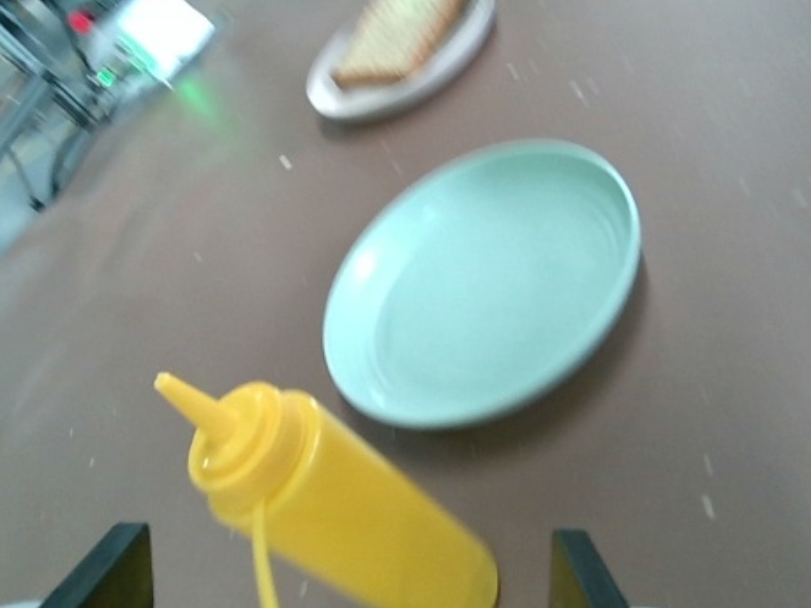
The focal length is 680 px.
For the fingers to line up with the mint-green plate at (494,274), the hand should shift 0.068 m to the right.
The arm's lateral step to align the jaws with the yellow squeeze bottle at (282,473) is 0.025 m to the left.
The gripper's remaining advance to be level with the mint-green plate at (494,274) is 0.252 m.
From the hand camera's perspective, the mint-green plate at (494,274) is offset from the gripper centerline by 0.044 m up.
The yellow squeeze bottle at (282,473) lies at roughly 0.205 m from the camera.
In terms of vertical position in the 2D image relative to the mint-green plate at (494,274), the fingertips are further down.
